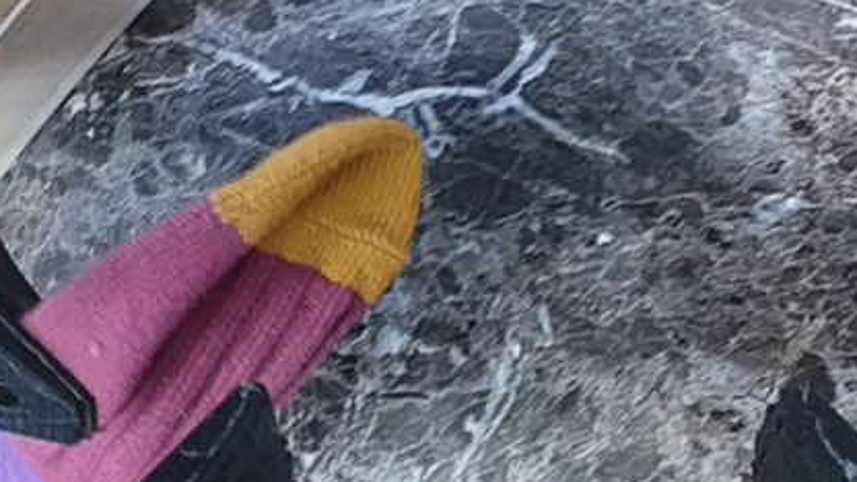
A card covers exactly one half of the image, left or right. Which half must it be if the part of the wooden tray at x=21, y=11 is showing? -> Right
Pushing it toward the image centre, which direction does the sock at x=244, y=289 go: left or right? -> Right
